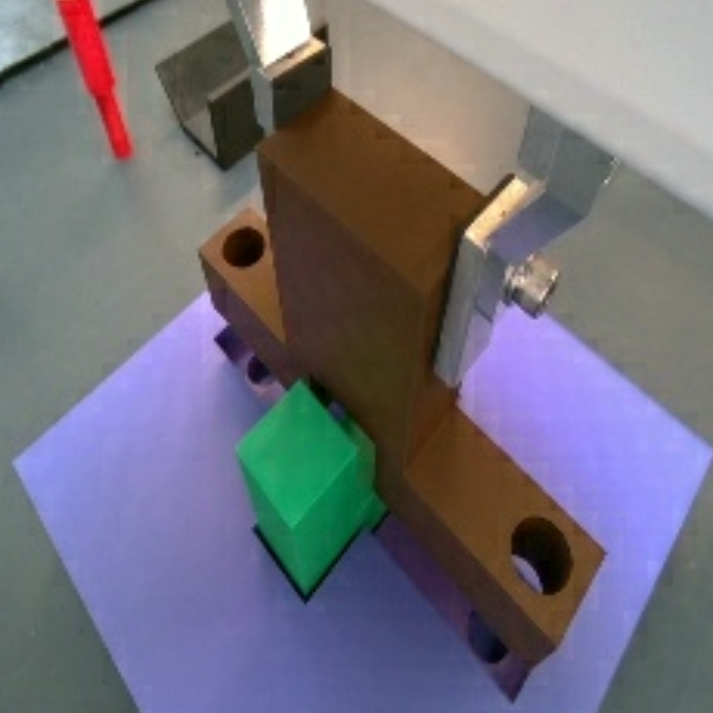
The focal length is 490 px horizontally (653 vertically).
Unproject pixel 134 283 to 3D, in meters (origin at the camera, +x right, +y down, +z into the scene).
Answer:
(-0.157, -0.039, 0.339)

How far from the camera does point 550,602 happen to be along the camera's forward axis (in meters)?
0.160

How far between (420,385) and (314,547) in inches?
2.47

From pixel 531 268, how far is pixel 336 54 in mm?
423

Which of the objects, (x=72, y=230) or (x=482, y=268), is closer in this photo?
(x=482, y=268)

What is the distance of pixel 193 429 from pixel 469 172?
278 millimetres

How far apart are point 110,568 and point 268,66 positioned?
0.527 ft

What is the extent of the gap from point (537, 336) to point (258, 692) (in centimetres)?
18.3

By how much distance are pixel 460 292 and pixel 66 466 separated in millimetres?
191

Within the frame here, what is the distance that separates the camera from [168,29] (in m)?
0.495

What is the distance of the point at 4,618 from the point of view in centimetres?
23.7

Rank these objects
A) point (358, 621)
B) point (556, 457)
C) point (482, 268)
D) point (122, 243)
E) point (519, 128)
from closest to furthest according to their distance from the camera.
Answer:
point (482, 268) < point (358, 621) < point (556, 457) < point (122, 243) < point (519, 128)

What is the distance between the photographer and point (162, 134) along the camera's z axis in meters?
0.416

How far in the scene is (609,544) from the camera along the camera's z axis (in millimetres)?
207

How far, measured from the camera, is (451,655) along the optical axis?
7.33 inches

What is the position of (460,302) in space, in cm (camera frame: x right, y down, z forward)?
(2.6, -1.0, 12.4)

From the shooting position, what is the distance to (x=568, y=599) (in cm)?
16.0

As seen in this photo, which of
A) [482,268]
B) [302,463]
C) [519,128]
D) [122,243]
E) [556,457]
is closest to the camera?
[482,268]

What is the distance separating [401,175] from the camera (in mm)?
139

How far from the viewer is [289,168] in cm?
14.0

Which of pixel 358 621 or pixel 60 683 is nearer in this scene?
pixel 358 621

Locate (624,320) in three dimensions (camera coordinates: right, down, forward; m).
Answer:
(0.180, -0.018, 0.331)

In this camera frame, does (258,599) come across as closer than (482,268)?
No
